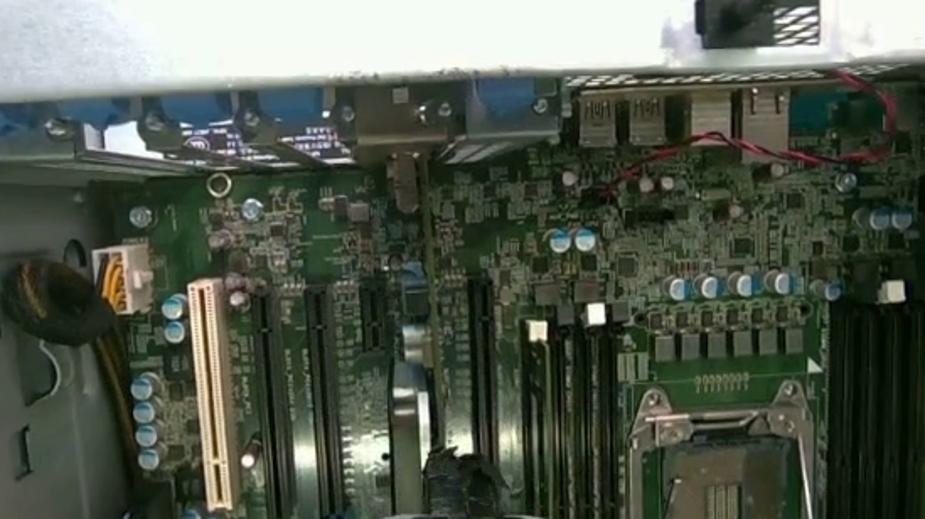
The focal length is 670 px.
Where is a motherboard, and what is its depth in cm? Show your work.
Location: (572, 331)
Endpoints: (129, 347), (830, 337)
Apparent size = √((830 - 129)² + (347 - 337)²) = 701 px
Real size ≈ 27.5 cm
Distance = focal length × real size / apparent size = 670 × 27.5 / 701 = 26.3 cm
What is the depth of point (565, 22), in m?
0.100
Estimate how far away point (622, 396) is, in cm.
26.1
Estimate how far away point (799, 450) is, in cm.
26.4
